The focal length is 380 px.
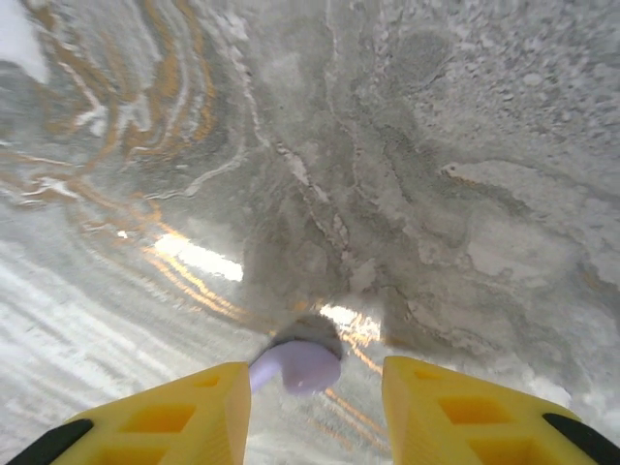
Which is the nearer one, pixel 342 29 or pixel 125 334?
pixel 342 29

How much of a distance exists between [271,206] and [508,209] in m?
0.056

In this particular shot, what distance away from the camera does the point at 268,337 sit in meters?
0.108

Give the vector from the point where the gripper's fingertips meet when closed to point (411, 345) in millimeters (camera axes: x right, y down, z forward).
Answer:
(26, -5, 9)

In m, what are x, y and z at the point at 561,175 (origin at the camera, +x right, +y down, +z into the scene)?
(0.055, -0.013, 0.083)

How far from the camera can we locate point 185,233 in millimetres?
101

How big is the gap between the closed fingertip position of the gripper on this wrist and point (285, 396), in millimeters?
27

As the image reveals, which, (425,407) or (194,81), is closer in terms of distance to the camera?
(425,407)

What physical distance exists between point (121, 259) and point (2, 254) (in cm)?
3.9

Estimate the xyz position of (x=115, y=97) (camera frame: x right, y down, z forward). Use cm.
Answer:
(-4.8, -3.3, 9.1)

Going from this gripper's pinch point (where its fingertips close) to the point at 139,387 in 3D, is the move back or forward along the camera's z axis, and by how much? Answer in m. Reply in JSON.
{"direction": "forward", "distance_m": 0.029}

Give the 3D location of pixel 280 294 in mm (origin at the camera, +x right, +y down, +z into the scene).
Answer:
(-8, 17, 103)

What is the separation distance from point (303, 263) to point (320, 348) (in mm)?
26

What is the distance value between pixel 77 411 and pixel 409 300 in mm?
119

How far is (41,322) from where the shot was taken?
11.9 cm

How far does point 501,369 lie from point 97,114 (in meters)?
0.123

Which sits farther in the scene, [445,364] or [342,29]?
[445,364]

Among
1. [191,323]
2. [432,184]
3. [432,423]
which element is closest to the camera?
[432,423]

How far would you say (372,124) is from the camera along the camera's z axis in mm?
85

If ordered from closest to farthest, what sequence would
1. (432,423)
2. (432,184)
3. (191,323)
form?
1. (432,423)
2. (432,184)
3. (191,323)

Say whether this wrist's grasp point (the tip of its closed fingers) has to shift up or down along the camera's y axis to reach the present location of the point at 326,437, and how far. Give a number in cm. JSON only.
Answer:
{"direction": "down", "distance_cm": 2.8}

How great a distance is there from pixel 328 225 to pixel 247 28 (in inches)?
1.89

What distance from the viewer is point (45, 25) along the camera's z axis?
0.289 ft

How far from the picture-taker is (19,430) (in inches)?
5.41

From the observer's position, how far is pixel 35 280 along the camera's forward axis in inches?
4.47

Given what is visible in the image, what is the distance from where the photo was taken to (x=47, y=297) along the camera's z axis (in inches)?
4.53

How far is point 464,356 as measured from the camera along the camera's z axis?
0.330 ft
